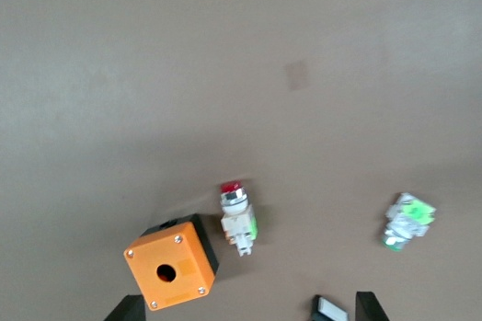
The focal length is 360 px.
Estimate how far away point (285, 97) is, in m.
0.401
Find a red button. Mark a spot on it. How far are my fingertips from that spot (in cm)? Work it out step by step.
Where the fingertips would meet: at (252, 301), depth: about 16.4 cm
Red button: at (236, 217), depth: about 40.0 cm
Ahead = object depth - fingertip depth = 40.0 - 16.4 = 23.6 cm
Right of the fingertips: about -3.3 cm
Down from the fingertips: about -0.5 cm
Straight-line distance = sqrt(ahead^2 + right^2 + down^2) = sqrt(23.6^2 + (-3.3)^2 + (-0.5)^2) = 23.8 cm
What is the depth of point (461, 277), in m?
0.441
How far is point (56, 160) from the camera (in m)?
0.428
